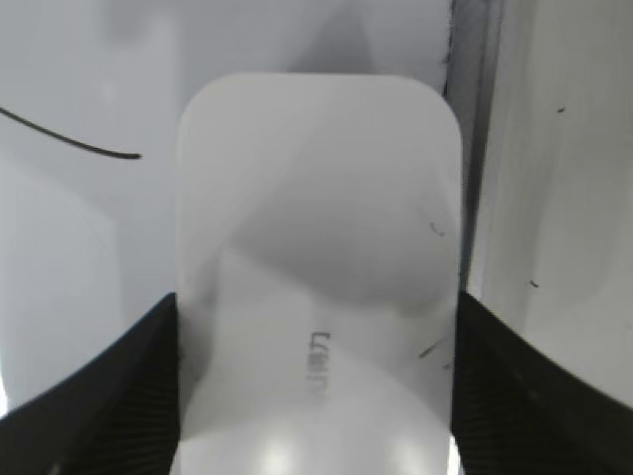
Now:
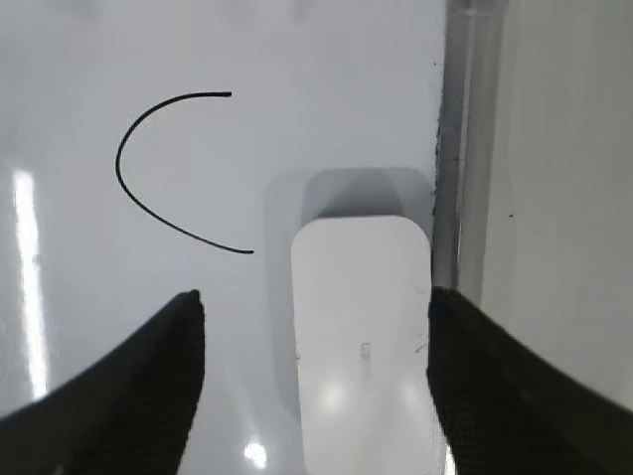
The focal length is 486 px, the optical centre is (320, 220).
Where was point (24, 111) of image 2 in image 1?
out of view
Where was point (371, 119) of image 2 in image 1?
out of view
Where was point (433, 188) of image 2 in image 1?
[446, 50]
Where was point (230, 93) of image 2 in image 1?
out of view
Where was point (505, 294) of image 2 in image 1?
[544, 232]
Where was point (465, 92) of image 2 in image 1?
out of view
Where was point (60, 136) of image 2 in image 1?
out of view
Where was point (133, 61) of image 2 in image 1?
out of view
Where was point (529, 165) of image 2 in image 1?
[600, 16]
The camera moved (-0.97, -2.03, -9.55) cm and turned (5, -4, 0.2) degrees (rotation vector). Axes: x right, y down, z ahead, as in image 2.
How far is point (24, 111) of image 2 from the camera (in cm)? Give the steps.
Same point in image 1: out of view, so can't triangulate
Depth by eye ≈ 22.8 cm
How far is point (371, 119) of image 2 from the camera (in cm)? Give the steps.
Same point in image 1: out of view, so can't triangulate
Depth by eye ≈ 22.6 cm
